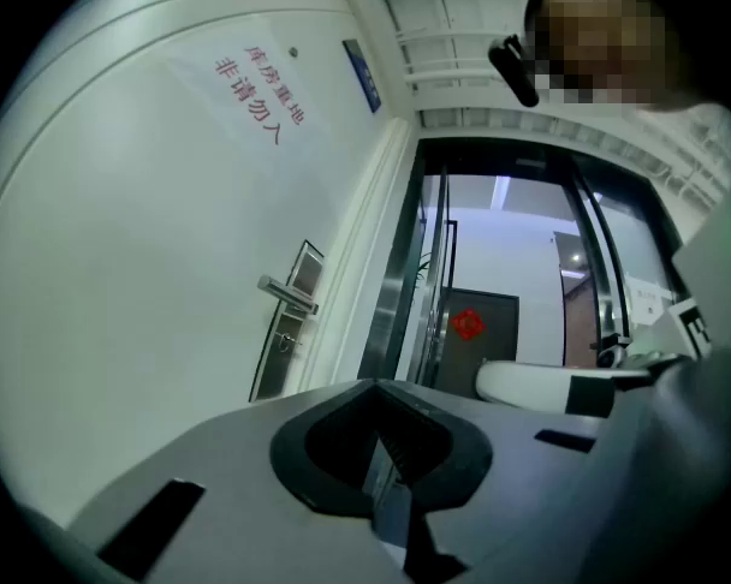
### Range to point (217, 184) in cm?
18.2 cm.

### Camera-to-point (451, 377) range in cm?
267.1 cm.

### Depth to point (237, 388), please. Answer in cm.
24.8 cm.

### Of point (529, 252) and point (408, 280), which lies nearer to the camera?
Point (408, 280).

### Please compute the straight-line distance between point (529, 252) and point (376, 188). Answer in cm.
397.8 cm.

